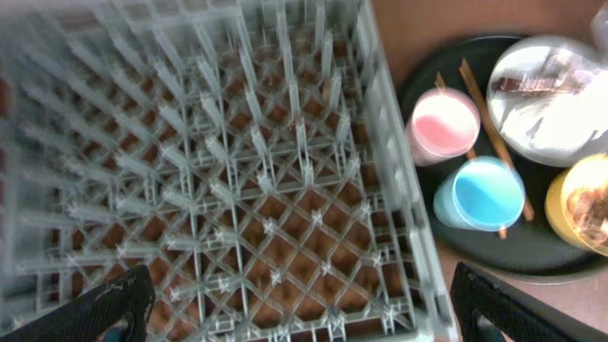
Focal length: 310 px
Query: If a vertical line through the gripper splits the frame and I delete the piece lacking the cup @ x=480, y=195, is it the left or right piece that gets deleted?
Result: Left
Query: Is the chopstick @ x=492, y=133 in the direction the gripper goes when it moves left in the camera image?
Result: No
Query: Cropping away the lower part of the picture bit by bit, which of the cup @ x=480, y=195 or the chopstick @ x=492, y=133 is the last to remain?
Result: The chopstick
